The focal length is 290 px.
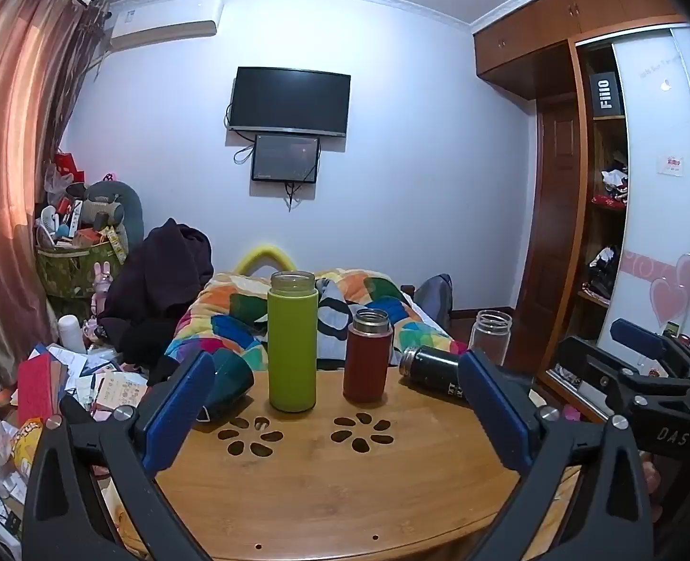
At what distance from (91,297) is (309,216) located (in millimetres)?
1454

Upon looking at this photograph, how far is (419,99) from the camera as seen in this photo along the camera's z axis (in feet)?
5.737

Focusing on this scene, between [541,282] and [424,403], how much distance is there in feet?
7.538

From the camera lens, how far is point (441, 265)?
7.079ft

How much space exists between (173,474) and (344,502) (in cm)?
17.5

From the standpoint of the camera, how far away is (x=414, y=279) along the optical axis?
213.6 centimetres

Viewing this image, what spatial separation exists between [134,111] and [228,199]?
986 mm

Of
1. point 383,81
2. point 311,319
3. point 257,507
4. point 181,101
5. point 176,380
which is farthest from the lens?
point 383,81

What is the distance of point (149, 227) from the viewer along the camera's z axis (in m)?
1.592

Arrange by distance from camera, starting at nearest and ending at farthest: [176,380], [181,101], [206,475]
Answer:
[176,380] < [206,475] < [181,101]

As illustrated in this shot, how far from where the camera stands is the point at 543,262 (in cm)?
204.9

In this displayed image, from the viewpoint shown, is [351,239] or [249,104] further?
[351,239]

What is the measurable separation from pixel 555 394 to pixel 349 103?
220.1cm

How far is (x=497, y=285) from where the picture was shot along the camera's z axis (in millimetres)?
2358

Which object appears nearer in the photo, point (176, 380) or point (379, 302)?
point (176, 380)

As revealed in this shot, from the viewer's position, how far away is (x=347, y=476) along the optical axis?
0.255 m

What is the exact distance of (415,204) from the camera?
6.462 feet

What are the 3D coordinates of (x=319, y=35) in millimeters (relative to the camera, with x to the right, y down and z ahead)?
(-165, -1653, 1464)

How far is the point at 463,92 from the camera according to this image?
5.904 ft

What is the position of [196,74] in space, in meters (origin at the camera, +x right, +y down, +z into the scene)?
(-0.963, -1.332, 1.373)

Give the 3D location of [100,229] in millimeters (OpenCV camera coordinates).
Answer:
(-1443, -281, 1259)

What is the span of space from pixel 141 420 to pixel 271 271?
6.064 ft
